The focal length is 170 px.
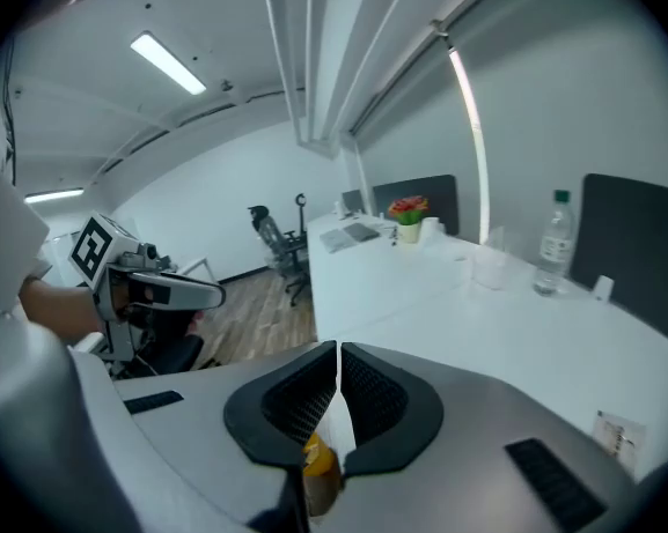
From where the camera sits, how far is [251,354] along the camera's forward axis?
1387mm

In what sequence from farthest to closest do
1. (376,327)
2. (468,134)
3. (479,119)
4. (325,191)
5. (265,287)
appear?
(325,191) > (265,287) > (468,134) > (479,119) > (376,327)

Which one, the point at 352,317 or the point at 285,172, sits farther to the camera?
the point at 285,172

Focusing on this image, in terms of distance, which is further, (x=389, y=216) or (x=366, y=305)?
(x=389, y=216)

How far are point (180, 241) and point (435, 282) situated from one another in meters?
4.054

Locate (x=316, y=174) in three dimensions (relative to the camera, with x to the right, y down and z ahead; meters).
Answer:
(-0.309, -1.603, 2.802)

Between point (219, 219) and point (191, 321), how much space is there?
335.8cm

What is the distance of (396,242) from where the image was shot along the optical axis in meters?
0.764

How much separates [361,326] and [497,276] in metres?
0.331

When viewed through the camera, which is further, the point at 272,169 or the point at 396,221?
the point at 272,169

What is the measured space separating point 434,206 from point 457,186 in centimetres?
36.9

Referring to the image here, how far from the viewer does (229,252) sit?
3.055 meters

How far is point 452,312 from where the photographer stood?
0.322 meters

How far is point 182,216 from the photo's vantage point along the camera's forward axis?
2.640 meters

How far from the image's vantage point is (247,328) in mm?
1748

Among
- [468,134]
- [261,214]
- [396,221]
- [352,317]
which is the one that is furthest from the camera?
[261,214]

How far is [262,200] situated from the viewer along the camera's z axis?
9.256 ft

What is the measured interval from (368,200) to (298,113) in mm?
1410

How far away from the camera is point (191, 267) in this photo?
199.9 cm

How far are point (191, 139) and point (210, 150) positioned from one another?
1.620 ft

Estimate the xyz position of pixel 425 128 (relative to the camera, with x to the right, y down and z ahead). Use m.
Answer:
(0.571, -0.860, 0.838)

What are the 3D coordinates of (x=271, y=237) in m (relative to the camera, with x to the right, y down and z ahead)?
(-0.665, -0.303, 1.791)

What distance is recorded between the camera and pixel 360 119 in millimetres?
1573
